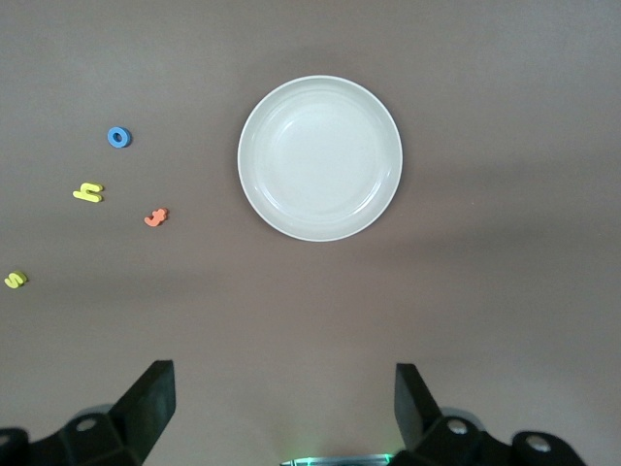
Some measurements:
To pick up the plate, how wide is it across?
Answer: approximately 19.7 centimeters
